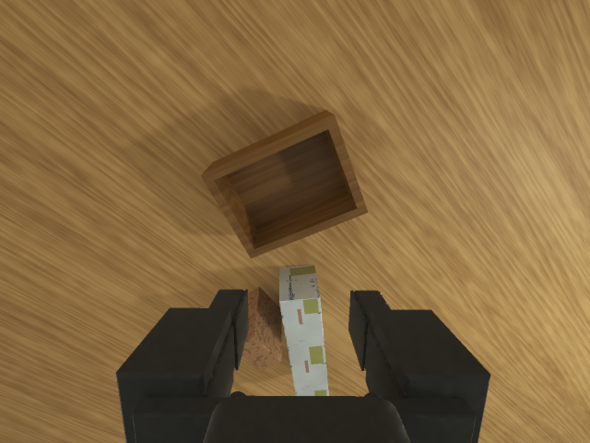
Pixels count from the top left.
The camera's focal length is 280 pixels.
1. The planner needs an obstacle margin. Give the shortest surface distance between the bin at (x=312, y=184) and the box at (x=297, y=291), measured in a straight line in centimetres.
roughly 4.7 cm
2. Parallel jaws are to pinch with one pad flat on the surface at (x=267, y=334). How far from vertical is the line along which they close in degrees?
roughly 90°
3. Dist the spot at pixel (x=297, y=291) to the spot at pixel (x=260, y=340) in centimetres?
roughly 5.5 cm
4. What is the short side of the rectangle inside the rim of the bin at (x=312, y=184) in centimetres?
roughly 6.7 cm
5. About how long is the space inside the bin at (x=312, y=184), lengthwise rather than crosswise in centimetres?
roughly 9.3 cm
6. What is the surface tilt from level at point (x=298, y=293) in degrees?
roughly 90°
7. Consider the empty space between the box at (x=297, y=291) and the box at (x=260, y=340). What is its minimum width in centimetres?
roughly 0.5 cm
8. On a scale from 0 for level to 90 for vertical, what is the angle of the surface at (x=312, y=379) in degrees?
roughly 0°
